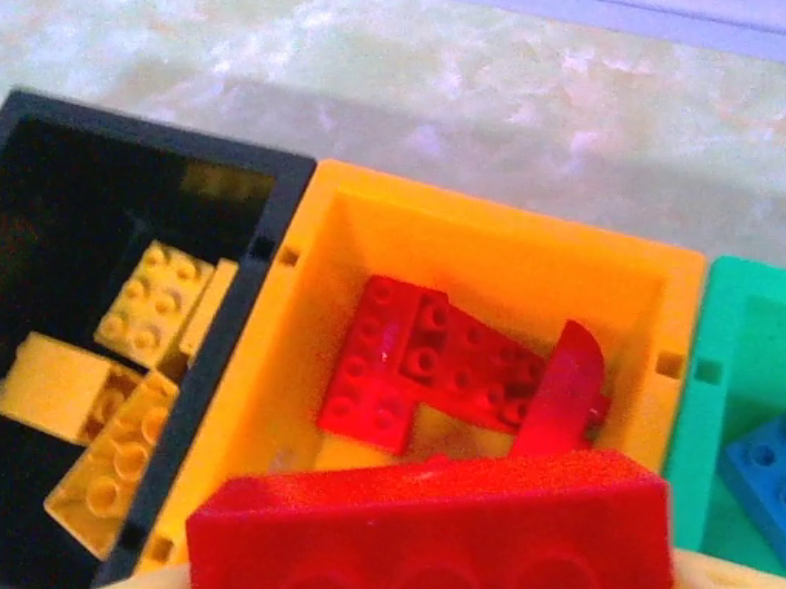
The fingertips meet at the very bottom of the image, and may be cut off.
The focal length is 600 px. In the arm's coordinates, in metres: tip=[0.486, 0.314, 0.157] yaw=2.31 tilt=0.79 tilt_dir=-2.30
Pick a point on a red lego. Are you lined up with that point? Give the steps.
Red lego: pixel (429, 588)
Going straight down, the gripper lands at: (430, 584)
Offset right in the image ≈ 0.002 m
Offset up in the image ≈ 0.001 m
Image right, in the arm's axes = (cos(yaw), sin(yaw)) = (cos(2.31), sin(2.31)) = (-0.674, 0.739)
Image up, in the arm's axes = (-sin(yaw), cos(yaw)) = (-0.739, -0.674)
Move = offset right · image right + offset up · image up = 0.002 · (-0.674, 0.739) + 0.001 · (-0.739, -0.674) = (-0.002, 0.001) m
New position = tip + move = (0.486, 0.314) + (-0.002, 0.001) = (0.484, 0.315) m
Length of the move = √((-0.002)² + 0.001²) = 0.002 m
Lined up (within 0.02 m)? 0.002 < 0.02, so yes
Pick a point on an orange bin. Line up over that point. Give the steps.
Orange bin: pixel (506, 256)
Going straight down, the gripper lands at: (430, 584)
Offset right in the image ≈ 0.018 m
Offset up in the image ≈ 0.093 m
Image right, in the arm's axes = (cos(yaw), sin(yaw)) = (cos(2.31), sin(2.31)) = (-0.674, 0.739)
Image up, in the arm's axes = (-sin(yaw), cos(yaw)) = (-0.739, -0.674)
Move = offset right · image right + offset up · image up = 0.018 · (-0.674, 0.739) + 0.093 · (-0.739, -0.674) = (-0.081, -0.049) m
New position = tip + move = (0.486, 0.314) + (-0.081, -0.049) = (0.405, 0.265) m
Length of the move = √((-0.081)² + (-0.049)²) = 0.095 m
Already lined up (within 0.02 m)? 0.095 ≥ 0.02, so no
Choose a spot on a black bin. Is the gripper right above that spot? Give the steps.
Black bin: pixel (91, 148)
Going straight down, the gripper lands at: (430, 584)
Offset right in the image ≈ -0.126 m
Offset up in the image ≈ 0.148 m
Image right, in the arm's axes = (cos(yaw), sin(yaw)) = (cos(2.31), sin(2.31)) = (-0.674, 0.739)
Image up, in the arm's axes = (-sin(yaw), cos(yaw)) = (-0.739, -0.674)
Move = offset right · image right + offset up · image up = -0.126 · (-0.674, 0.739) + 0.148 · (-0.739, -0.674) = (-0.024, -0.193) m
New position = tip + move = (0.486, 0.314) + (-0.024, -0.193) = (0.462, 0.121) m
Length of the move = √((-0.024)² + (-0.193)²) = 0.194 m
Lined up (within 0.02 m)? 0.194 ≥ 0.02, so no
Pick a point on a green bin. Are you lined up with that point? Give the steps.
Green bin: pixel (785, 326)
Going straight down, the gripper lands at: (430, 584)
Offset right in the image ≈ 0.095 m
Offset up in the image ≈ 0.065 m
Image right, in the arm's axes = (cos(yaw), sin(yaw)) = (cos(2.31), sin(2.31)) = (-0.674, 0.739)
Image up, in the arm's axes = (-sin(yaw), cos(yaw)) = (-0.739, -0.674)
Move = offset right · image right + offset up · image up = 0.095 · (-0.674, 0.739) + 0.065 · (-0.739, -0.674) = (-0.112, 0.026) m
New position = tip + move = (0.486, 0.314) + (-0.112, 0.026) = (0.374, 0.340) m
Length of the move = √((-0.112)² + 0.026²) = 0.115 m
Lined up (within 0.02 m)? 0.115 ≥ 0.02, so no
